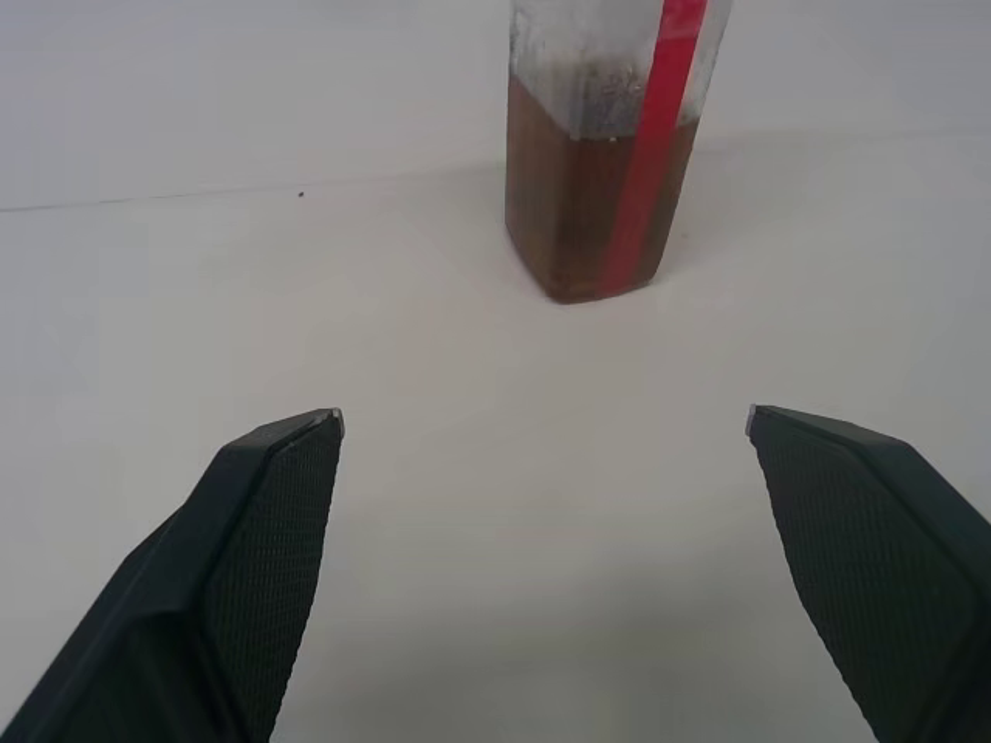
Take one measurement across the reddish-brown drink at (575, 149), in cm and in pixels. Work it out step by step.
Actual size: about 5.5 cm
Edge pixels: (507, 148), (691, 152)
Size in the image = sqrt((691 - 507)^2 + (152 - 148)^2) = 184 px
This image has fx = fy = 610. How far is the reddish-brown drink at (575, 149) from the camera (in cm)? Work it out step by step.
Distance = focal length * actual size / size in the image = 610 * 5.5 / 184 = 18.2 cm
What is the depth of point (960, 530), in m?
0.062
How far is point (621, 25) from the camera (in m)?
0.135
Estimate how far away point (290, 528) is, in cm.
7.7
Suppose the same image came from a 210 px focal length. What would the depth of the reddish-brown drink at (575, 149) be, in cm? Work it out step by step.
Distance = focal length * actual size / size in the image = 210 * 5.5 / 184 = 6.3 cm
